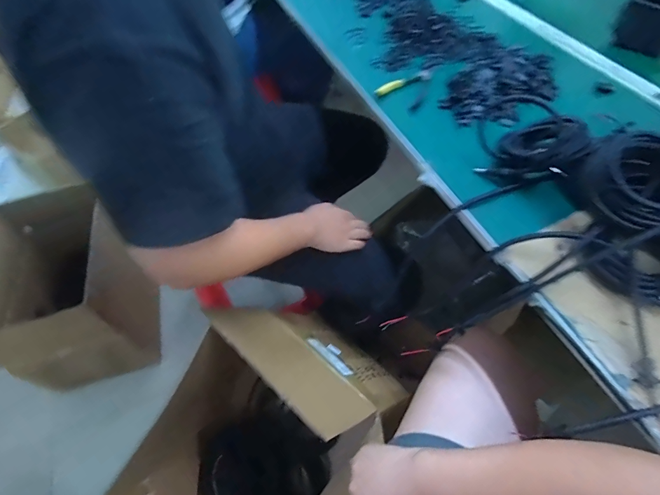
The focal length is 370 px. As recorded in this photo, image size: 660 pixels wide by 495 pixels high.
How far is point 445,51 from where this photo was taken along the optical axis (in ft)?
2.29

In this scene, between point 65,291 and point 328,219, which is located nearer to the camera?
point 328,219

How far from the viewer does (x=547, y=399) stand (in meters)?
0.95

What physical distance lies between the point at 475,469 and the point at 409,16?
0.76 m

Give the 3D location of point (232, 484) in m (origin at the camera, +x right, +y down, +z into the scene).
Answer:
(-0.219, 0.531, 0.829)

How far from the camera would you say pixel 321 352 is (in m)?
0.67

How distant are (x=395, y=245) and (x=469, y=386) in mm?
604

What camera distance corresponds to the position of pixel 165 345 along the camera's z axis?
3.826 ft

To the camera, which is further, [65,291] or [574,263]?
[65,291]

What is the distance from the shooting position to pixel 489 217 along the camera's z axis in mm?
512

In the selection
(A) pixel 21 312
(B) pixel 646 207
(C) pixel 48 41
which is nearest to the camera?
(C) pixel 48 41

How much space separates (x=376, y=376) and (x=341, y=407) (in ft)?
0.58

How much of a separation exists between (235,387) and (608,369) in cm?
74.4

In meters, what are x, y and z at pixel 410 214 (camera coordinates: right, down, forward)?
(0.227, -0.094, 1.042)

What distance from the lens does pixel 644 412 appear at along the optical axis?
13.48 inches

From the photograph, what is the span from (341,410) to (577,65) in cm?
70.8

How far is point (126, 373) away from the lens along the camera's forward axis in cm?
112.3

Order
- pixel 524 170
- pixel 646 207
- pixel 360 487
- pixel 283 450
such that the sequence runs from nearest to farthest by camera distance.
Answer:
1. pixel 646 207
2. pixel 360 487
3. pixel 524 170
4. pixel 283 450

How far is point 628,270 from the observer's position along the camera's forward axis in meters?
0.39

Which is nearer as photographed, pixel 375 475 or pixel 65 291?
pixel 375 475

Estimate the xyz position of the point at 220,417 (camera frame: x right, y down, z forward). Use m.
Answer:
(-0.258, 0.402, 0.874)

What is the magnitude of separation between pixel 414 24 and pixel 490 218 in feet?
1.46

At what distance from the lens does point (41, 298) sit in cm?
113.5
